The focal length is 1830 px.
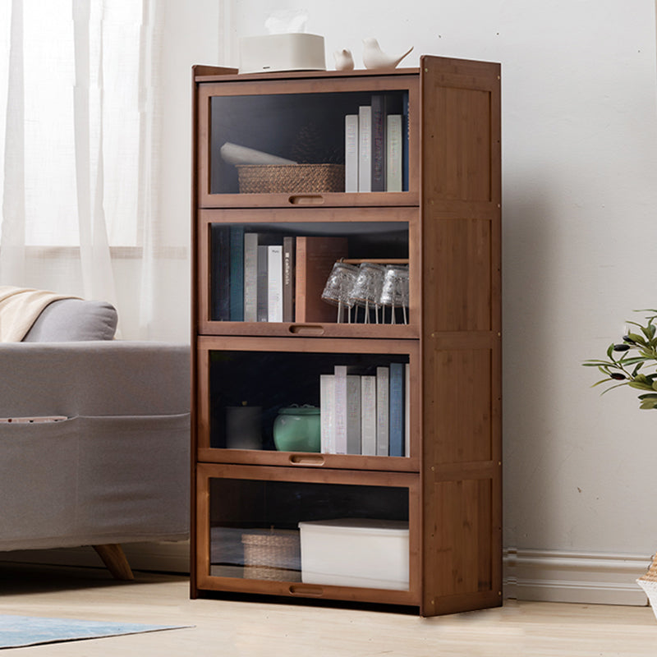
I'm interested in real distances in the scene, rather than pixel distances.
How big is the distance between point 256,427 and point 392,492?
432 mm

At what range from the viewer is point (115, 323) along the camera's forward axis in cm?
504

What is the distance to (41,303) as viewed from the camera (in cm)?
504

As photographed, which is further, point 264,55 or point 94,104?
point 94,104

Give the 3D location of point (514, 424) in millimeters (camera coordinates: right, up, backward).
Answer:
(491, -254, -4816)

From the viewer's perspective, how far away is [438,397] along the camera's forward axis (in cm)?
430

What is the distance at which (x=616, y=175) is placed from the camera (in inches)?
185

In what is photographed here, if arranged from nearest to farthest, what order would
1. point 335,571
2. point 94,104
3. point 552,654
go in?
point 552,654
point 335,571
point 94,104

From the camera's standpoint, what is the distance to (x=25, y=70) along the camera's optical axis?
568cm

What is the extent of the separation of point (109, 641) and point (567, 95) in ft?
6.28

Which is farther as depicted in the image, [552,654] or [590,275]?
[590,275]

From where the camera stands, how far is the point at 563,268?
477 centimetres

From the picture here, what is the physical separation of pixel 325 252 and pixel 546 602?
1.07 m

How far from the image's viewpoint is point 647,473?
15.2ft

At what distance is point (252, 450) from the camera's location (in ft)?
14.9

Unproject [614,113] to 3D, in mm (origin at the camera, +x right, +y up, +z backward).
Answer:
(737, 553, -4703)

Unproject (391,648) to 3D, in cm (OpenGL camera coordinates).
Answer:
(13, -66, -374)

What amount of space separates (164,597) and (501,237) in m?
1.24

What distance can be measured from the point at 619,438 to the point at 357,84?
1.14 metres

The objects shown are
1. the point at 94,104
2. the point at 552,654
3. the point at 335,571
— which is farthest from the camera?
the point at 94,104

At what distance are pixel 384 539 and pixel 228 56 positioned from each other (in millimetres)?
1733

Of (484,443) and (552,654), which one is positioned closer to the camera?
(552,654)

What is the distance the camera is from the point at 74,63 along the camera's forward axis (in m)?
5.63
